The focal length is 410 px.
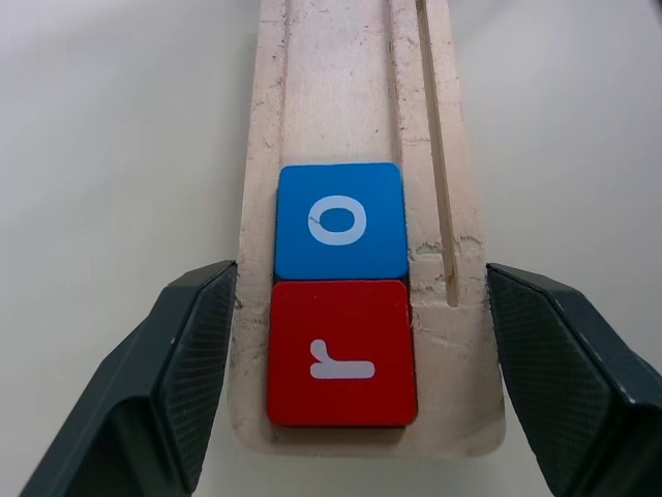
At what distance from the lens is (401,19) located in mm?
130

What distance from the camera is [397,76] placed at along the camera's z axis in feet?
0.401

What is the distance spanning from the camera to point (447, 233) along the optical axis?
0.338ft

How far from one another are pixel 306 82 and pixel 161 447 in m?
0.105

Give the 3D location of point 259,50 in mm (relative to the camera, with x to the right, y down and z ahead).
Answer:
(-23, -65, 131)

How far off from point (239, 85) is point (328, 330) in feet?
0.369

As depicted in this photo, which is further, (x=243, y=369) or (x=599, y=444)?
(x=243, y=369)

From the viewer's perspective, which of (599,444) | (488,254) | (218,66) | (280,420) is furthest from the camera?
(218,66)

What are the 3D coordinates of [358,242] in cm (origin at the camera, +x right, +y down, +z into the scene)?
(0.7, -0.2, 9.9)

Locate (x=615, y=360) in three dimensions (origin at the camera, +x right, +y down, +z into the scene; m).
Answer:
(0.044, 0.017, 0.061)

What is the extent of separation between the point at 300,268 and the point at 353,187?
26 millimetres

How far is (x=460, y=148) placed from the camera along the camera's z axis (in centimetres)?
11.2

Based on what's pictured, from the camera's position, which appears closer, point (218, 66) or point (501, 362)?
point (501, 362)

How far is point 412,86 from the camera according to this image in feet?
0.396

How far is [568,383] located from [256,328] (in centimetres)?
6.5

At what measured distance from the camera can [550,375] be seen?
0.235 ft

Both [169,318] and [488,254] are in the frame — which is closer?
[169,318]

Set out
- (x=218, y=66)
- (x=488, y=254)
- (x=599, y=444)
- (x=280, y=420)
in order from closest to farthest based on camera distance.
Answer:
(x=599, y=444)
(x=280, y=420)
(x=488, y=254)
(x=218, y=66)

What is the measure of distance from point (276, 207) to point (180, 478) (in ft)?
0.211

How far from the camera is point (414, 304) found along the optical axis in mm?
98

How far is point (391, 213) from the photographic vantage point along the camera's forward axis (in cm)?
10.1

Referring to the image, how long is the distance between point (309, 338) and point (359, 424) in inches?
0.83

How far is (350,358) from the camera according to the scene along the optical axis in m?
0.090
